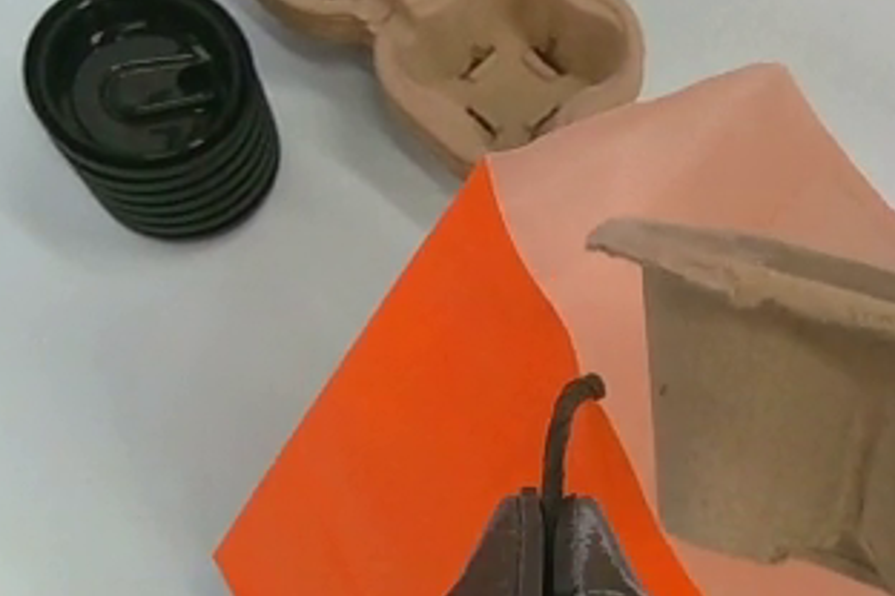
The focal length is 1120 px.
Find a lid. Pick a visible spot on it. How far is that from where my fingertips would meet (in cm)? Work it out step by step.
Where the fingertips would meet: at (546, 514), depth ≈ 14.9 cm
Lid: at (139, 73), depth ≈ 47.4 cm
Ahead = object depth - fingertip depth = 47.4 - 14.9 = 32.5 cm
Right of the fingertips ≈ -17.7 cm
Down from the fingertips ≈ -14.9 cm
Distance = sqrt(ahead^2 + right^2 + down^2) = sqrt(32.5^2 + (-17.7)^2 + (-14.9)^2) = 39.9 cm
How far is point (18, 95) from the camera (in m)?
0.548
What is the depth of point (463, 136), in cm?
48.0
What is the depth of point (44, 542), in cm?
49.8
